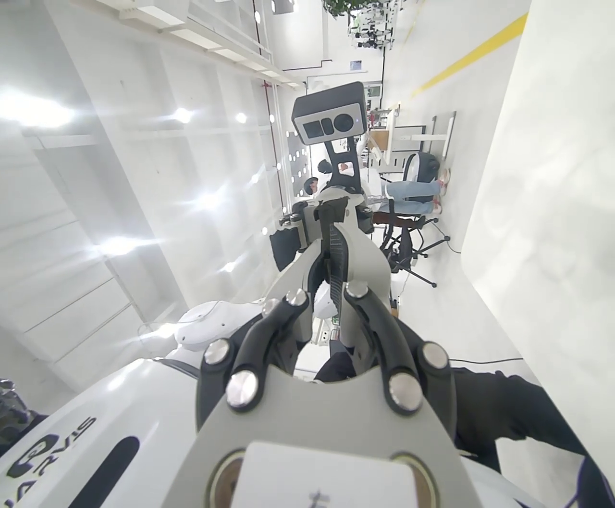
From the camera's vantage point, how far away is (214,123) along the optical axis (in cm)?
460.8

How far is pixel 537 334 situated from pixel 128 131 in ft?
15.672

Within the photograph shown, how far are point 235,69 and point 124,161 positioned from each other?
346.8 centimetres

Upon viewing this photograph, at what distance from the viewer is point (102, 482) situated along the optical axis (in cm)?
21.3

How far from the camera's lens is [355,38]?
525.7cm

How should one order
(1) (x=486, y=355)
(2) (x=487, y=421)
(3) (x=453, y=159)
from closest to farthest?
(2) (x=487, y=421) < (1) (x=486, y=355) < (3) (x=453, y=159)

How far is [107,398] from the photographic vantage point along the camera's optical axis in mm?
277

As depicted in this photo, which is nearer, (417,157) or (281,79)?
(417,157)

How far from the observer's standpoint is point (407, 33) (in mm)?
4386

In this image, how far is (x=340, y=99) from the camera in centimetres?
18.8

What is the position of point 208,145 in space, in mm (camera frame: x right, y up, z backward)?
(-2440, 1908, -4424)

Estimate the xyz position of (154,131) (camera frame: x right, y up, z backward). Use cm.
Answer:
(-287.9, 178.0, -359.7)

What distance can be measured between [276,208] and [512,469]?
6.367 meters

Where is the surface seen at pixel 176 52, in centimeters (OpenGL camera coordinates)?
(-270.8, 333.8, -387.0)

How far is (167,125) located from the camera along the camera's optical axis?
12.509ft

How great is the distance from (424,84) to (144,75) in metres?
4.498

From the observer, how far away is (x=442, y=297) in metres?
2.324

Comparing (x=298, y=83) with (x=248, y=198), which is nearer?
(x=248, y=198)

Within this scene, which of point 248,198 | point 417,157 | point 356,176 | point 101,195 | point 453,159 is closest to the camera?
point 356,176

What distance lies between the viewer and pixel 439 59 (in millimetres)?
2720

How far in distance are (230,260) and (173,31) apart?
4378mm

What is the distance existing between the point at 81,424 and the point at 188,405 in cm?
10.7

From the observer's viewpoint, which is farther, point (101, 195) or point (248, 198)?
point (248, 198)
